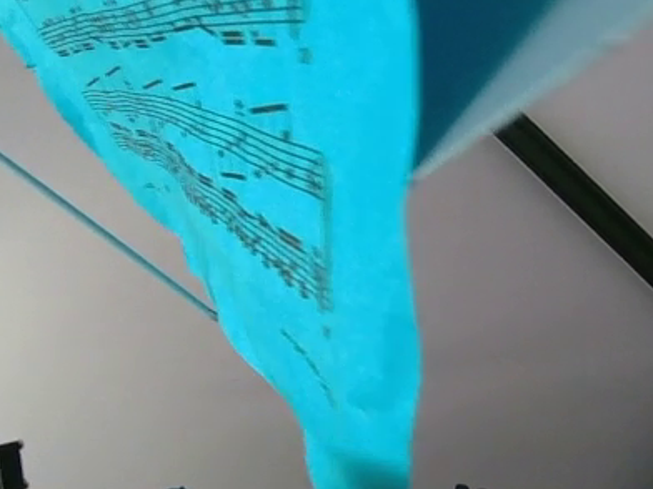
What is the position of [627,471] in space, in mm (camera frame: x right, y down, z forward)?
(344, 260, 725)

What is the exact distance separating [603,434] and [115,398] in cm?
53.8

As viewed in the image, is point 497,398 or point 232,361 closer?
point 232,361

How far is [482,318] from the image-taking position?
72.4cm

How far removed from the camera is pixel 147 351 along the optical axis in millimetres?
637

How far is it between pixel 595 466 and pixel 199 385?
0.45m

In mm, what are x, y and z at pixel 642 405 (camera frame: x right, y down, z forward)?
(368, 188, 747)

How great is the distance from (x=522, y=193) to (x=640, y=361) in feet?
0.80

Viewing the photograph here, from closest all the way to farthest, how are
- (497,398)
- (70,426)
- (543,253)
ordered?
(70,426)
(497,398)
(543,253)

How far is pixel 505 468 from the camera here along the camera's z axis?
69.4 cm

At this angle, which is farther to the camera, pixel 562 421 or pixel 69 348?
pixel 562 421

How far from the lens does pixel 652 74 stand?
0.59m

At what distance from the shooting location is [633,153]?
67.8 cm

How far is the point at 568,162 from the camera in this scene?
754 millimetres

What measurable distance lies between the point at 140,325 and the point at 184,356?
53mm

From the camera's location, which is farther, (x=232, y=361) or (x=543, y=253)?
(x=543, y=253)

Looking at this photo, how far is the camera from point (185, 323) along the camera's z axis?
650mm

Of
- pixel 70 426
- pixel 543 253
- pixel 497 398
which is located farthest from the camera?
pixel 543 253

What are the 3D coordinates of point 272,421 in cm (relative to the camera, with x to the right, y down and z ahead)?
(-5.5, 18.1, 65.0)

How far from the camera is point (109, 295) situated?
0.64 m

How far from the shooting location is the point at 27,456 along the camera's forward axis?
592 mm

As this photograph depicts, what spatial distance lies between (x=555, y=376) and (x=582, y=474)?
0.11 meters

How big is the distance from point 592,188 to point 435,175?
0.18 m
